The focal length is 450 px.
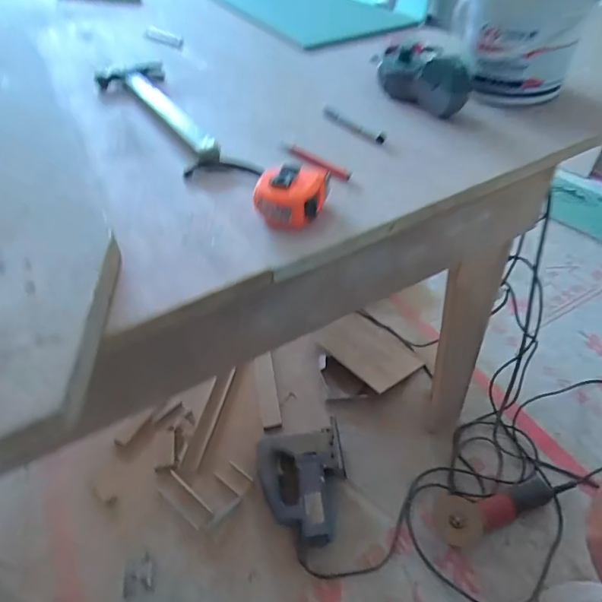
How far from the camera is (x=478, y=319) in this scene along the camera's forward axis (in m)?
0.850

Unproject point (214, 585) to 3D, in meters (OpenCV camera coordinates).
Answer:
(-0.175, 0.576, 0.903)

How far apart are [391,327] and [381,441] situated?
37.7 cm

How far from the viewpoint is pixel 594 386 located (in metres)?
1.154

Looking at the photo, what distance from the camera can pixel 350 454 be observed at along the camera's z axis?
1030mm

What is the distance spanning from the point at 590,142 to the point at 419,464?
751 mm

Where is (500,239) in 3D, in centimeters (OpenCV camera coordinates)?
(30.6, -9.5, 68.4)

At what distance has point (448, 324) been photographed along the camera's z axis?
831 millimetres

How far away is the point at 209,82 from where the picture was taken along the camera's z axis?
705 mm

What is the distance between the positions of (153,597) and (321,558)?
1.126 ft

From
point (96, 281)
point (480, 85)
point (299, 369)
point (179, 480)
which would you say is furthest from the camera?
point (299, 369)

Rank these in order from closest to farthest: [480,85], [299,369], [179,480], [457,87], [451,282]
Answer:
[457,87] < [480,85] < [451,282] < [179,480] < [299,369]

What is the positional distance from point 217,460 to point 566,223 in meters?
1.391

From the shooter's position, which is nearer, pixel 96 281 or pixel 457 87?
pixel 96 281

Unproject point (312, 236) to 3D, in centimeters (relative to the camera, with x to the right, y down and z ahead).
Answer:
(1.1, -6.2, 42.9)

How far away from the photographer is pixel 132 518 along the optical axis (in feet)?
3.273

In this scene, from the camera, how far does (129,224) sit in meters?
0.459

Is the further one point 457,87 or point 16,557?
point 16,557

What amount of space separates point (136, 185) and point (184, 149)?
0.089 meters

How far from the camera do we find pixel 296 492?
3.181ft

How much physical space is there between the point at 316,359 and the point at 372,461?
0.296m

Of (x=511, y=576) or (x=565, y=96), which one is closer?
(x=565, y=96)

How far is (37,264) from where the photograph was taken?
39.2cm
